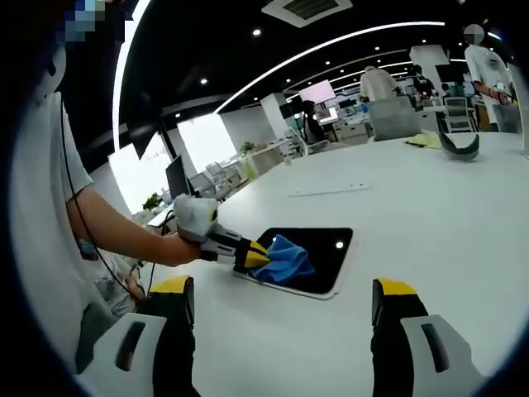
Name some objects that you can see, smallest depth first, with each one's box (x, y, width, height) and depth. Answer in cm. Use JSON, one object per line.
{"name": "black computer monitor", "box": [166, 155, 27, 43], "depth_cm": 92.0}
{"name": "office chair", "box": [368, 96, 54, 45], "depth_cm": 116.1}
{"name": "green potted plant", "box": [143, 193, 19, 17], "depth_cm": 266.4}
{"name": "black computer monitor", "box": [279, 98, 24, 22], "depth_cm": 378.8}
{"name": "office chair", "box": [206, 162, 20, 22], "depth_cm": 411.3}
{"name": "green potted plant", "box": [241, 141, 14, 14], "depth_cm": 459.1}

